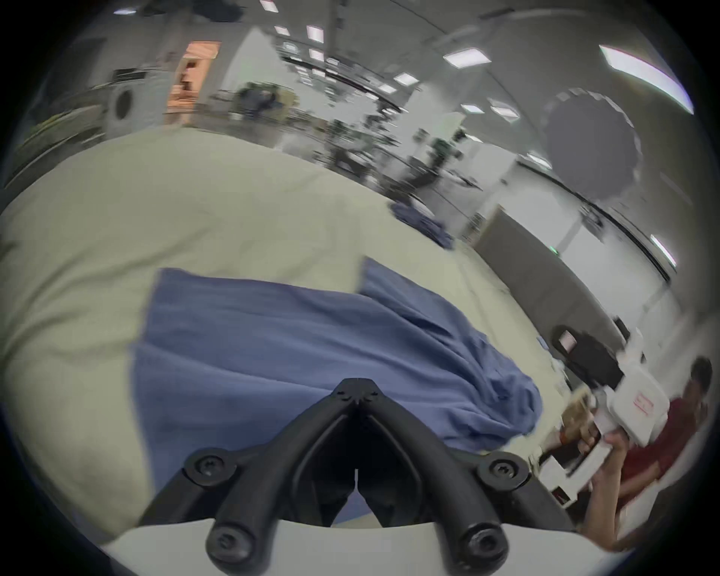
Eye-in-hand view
Prompt: Quick sanity check: the surface at [414, 179] more than 1.6 m out from the camera? Yes or no?
Response: yes

Prompt: What is the distance between the camera and the surface at [349, 155] in m? Round it.
Response: 3.45 m

Prompt: The surface at [300, 220] nearer to the lens than the surface at [544, 299]? Yes or no?
Response: yes

Prompt: Between the surface at [345, 157] and the surface at [208, 299], which is at greater depth?
Response: the surface at [345, 157]

